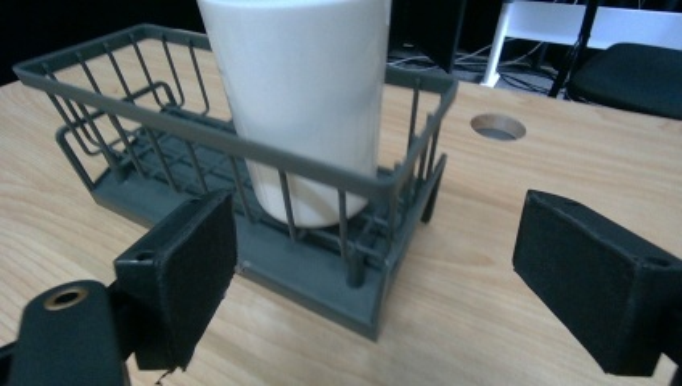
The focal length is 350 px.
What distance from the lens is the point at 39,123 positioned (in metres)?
0.359

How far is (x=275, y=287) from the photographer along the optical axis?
0.644 ft

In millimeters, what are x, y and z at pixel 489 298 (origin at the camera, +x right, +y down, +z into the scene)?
(84, 59, 196)

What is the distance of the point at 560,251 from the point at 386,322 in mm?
126

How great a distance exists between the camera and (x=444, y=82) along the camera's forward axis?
175 millimetres

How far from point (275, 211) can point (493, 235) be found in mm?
146

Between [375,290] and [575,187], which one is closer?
[375,290]

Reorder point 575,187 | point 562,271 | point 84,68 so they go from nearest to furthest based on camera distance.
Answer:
point 562,271, point 84,68, point 575,187

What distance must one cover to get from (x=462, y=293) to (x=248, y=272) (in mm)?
123

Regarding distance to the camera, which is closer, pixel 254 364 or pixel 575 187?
pixel 254 364

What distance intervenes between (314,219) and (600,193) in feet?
0.744

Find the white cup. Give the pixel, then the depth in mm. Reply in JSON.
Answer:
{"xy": [301, 103], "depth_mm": 122}

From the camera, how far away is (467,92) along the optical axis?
1.264 ft

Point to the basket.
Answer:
[242, 172]

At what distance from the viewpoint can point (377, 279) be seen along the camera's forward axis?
0.184 m

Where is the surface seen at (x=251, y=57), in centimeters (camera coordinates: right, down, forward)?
(-2.9, -4.4, 11.4)

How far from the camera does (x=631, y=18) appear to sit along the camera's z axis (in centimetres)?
123.5

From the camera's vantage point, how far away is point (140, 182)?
250 mm

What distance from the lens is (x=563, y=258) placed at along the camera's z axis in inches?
2.99
